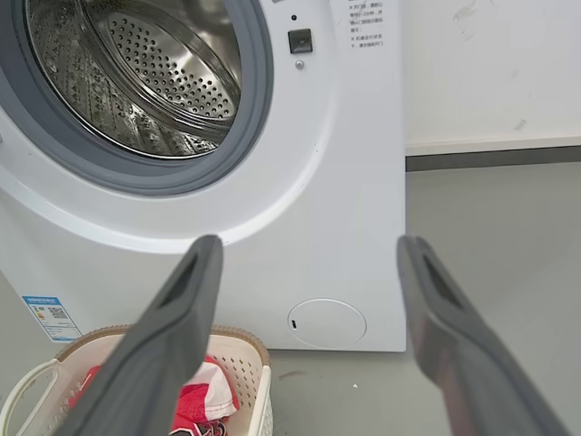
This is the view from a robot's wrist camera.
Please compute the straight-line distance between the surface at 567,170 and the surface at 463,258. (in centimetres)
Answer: 41.9 centimetres
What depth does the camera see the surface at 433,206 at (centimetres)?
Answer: 100.2 centimetres
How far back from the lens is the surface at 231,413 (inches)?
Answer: 24.1 inches
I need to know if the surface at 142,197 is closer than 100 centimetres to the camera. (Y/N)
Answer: Y
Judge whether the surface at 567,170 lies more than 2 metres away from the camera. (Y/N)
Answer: N
